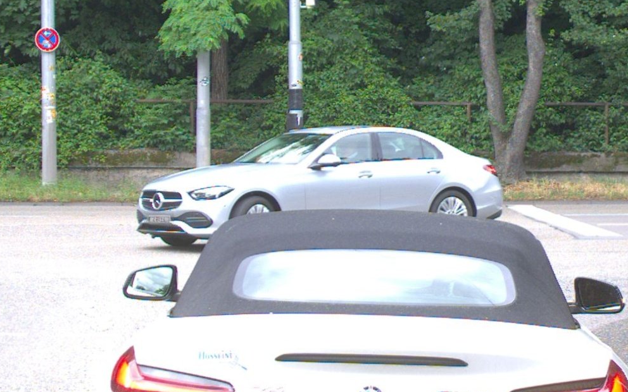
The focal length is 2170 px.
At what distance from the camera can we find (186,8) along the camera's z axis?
127ft

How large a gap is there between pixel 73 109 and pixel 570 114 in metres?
8.99

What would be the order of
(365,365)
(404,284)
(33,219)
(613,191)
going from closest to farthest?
(365,365), (404,284), (33,219), (613,191)

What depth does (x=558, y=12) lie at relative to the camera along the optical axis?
37698 millimetres

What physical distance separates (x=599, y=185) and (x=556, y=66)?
2.25m

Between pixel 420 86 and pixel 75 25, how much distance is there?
6565 millimetres

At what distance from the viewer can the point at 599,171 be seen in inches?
1538

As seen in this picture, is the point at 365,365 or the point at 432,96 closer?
the point at 365,365

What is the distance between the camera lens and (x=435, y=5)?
141ft

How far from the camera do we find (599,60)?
40.8 m

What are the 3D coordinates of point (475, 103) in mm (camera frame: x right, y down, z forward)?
(2939, -1680, 39561)

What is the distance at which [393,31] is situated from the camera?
41.0 metres

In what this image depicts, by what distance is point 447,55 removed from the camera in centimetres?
4110

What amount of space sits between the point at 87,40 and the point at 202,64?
7.88 feet

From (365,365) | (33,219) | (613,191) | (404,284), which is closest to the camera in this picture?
(365,365)

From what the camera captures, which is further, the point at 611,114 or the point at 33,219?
the point at 611,114

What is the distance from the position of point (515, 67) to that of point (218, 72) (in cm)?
801

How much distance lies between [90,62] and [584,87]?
29.9ft

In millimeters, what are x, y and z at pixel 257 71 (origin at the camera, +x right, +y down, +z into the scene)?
(-1065, -2328, 40893)

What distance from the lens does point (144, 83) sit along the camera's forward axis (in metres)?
39.7

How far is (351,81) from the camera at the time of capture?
130 feet

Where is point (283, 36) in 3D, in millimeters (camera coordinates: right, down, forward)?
(-550, -2886, 39629)
